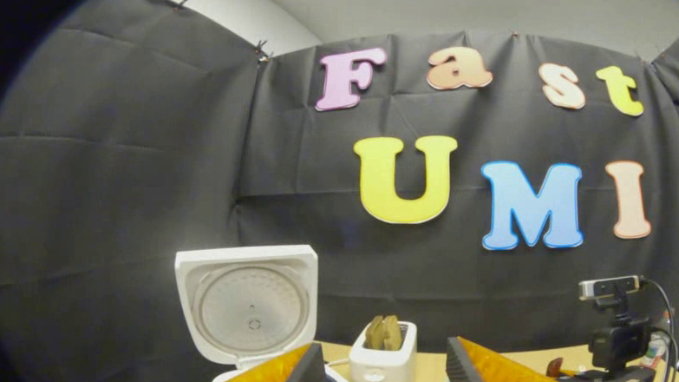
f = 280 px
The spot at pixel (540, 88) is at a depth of 77.2cm.
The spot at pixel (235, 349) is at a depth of 42.3cm.
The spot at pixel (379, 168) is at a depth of 95.2cm.
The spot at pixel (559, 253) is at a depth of 66.8cm.
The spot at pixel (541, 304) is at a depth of 66.3cm.
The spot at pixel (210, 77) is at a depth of 105.0cm.
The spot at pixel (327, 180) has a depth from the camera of 101.7cm.
